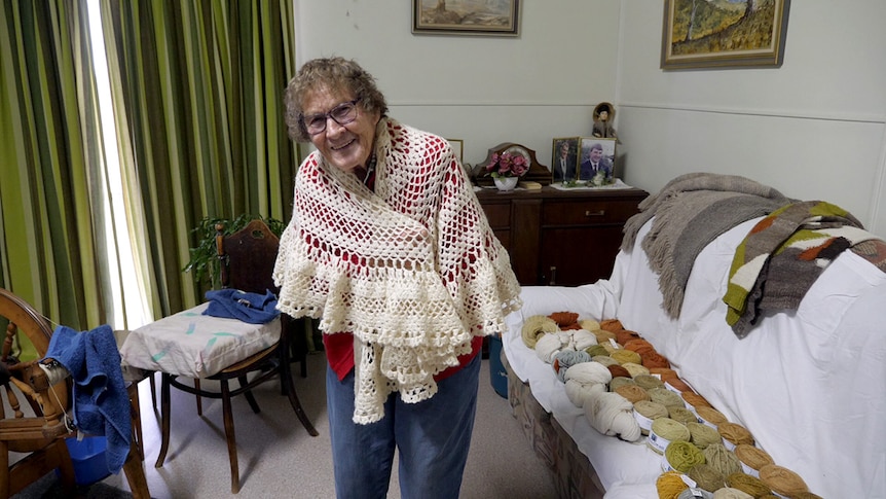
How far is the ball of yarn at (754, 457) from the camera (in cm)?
161.9
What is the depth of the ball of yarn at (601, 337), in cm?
237.7
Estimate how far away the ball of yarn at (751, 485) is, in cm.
149.0
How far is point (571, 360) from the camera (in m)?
2.146
